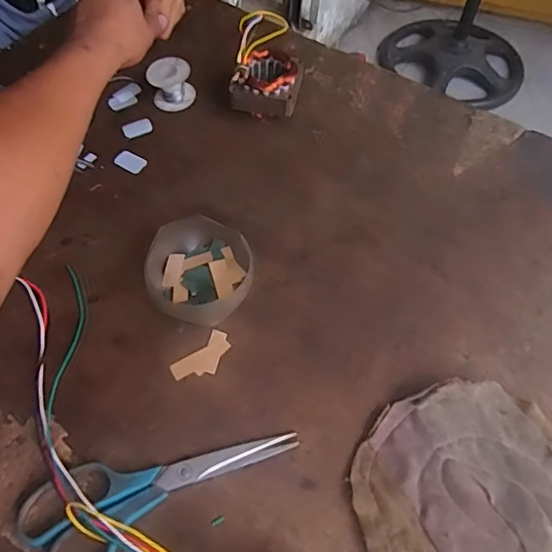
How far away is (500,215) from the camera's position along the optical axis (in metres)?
0.551

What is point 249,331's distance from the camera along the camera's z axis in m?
0.468

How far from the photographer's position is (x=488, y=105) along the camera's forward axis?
1.542m

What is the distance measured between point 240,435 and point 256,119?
35.1 centimetres

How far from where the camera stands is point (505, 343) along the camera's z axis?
1.569 ft

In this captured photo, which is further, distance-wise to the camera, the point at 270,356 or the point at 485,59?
the point at 485,59

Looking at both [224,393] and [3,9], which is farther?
[3,9]

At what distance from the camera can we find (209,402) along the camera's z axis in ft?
1.441

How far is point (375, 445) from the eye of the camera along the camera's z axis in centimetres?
42.7

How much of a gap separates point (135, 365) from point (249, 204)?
19.8cm

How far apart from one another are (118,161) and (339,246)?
0.844ft

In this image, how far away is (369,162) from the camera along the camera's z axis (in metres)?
0.581

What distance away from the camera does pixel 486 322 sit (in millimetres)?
492

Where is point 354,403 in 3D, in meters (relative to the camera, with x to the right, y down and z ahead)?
(0.060, 0.099, 0.443)

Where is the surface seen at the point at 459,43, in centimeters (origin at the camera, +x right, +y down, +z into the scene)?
(54.9, -70.1, 155.9)

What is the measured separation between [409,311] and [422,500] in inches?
6.01

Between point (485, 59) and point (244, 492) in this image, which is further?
point (485, 59)

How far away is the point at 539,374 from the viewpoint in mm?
468

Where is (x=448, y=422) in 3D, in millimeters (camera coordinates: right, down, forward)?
(128, 108, 433)

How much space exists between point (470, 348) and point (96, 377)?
315 mm

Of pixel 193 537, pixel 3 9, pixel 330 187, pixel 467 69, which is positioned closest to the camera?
pixel 193 537

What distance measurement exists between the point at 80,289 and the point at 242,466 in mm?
211

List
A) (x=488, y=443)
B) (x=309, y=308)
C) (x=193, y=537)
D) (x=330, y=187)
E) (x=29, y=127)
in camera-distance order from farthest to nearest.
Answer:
(x=330, y=187), (x=309, y=308), (x=488, y=443), (x=193, y=537), (x=29, y=127)
